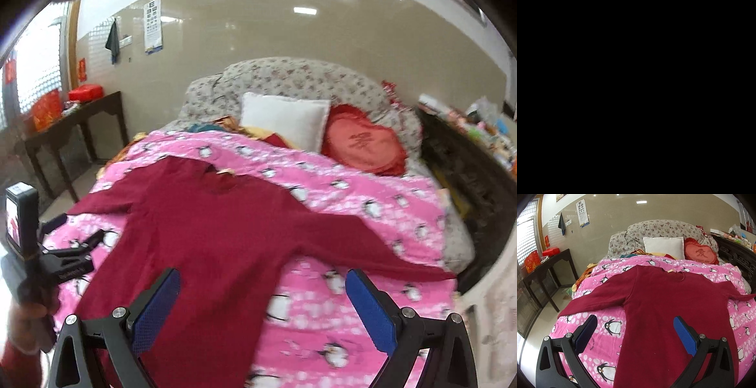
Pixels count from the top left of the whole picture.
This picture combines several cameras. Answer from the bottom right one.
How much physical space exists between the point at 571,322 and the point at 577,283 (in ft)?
1.32

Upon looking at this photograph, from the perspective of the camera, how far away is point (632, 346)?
19.7 cm

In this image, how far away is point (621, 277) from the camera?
0.35 m

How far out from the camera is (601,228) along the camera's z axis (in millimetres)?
1016

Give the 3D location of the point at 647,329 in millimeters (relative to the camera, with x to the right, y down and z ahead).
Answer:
(31, 99, 228)

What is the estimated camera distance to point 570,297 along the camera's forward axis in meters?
1.39

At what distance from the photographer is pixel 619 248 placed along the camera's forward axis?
899 mm

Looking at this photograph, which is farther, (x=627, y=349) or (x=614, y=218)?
(x=614, y=218)

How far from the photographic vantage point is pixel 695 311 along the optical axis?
0.772 ft

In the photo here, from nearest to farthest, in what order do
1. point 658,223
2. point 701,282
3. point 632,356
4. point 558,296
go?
point 632,356 < point 701,282 < point 658,223 < point 558,296

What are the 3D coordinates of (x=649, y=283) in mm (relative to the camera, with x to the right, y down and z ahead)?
(52, -31, 326)

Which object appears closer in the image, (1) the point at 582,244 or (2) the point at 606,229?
(2) the point at 606,229

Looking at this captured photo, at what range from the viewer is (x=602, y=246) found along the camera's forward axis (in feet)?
3.90

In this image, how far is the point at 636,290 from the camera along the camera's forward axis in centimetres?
31.5

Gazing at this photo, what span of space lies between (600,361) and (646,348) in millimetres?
123

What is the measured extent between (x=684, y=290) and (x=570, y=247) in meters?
1.80

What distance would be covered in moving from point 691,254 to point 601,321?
0.92 m
